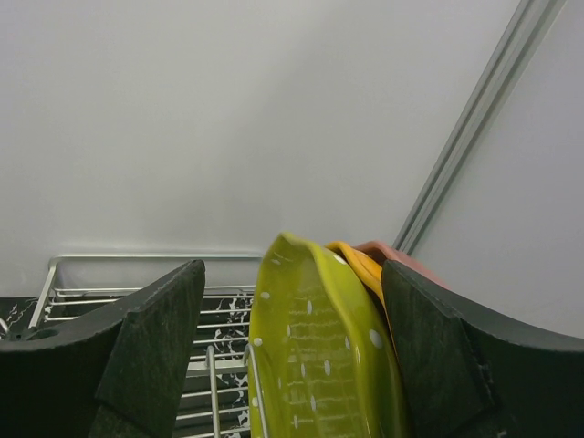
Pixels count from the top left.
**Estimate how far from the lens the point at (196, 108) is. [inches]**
15.6 inches

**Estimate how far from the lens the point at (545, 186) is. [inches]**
15.3 inches

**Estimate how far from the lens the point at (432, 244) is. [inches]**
21.7 inches

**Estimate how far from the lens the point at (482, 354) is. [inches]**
2.7 inches

